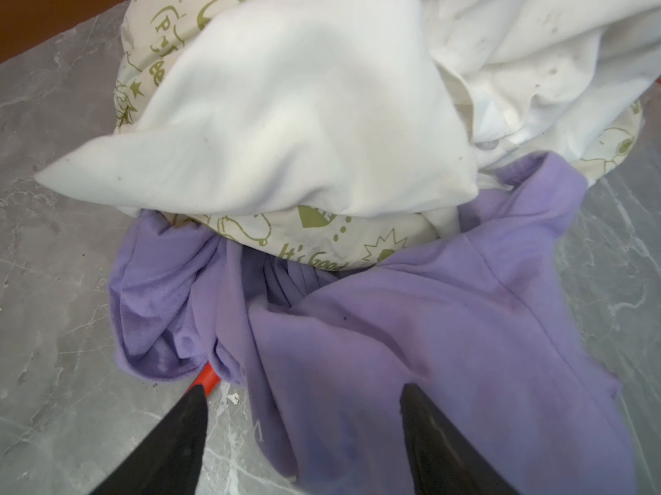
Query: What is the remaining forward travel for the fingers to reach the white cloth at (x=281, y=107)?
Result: 0.052 m
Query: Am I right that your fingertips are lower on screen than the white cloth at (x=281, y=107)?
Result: Yes
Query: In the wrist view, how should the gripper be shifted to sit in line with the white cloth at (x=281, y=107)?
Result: Left by 0.007 m and up by 0.082 m
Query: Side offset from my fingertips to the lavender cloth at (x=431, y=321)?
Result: Right by 0.060 m
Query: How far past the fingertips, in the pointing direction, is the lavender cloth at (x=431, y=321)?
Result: 0.036 m
